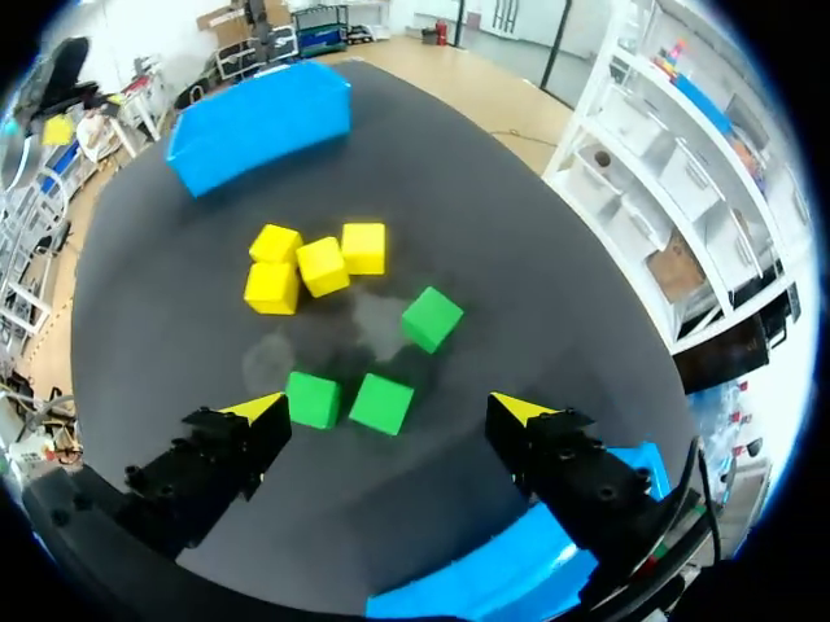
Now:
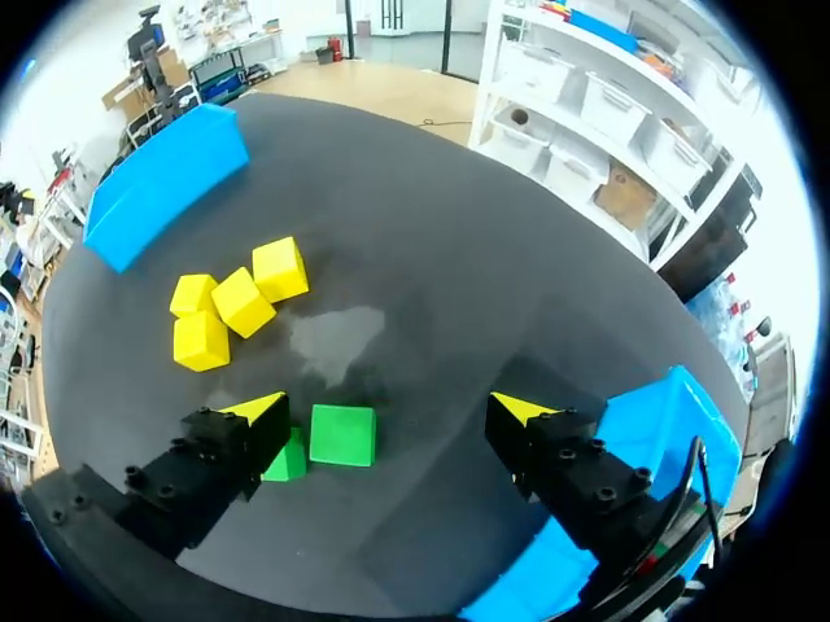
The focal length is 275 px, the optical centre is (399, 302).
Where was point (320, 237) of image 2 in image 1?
[401, 228]
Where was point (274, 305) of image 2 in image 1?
[350, 276]
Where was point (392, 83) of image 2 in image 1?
[489, 84]
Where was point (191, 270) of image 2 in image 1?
[277, 221]
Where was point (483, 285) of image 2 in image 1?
[526, 318]
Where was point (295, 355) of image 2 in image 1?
[355, 325]
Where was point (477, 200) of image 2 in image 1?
[544, 240]
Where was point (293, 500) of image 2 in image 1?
[314, 446]
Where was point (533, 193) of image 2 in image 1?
[593, 249]
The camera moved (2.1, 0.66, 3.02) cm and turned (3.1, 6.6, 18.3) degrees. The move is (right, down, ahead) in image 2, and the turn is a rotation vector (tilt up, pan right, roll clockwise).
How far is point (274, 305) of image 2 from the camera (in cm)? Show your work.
Match in image 1: (350, 276)
Lens distortion: too large to triangulate
Depth by eye ≈ 17.9 cm
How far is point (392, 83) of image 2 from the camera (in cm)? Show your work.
Match in image 1: (489, 84)
Lens distortion: too large to triangulate
Depth by eye ≈ 203.0 cm
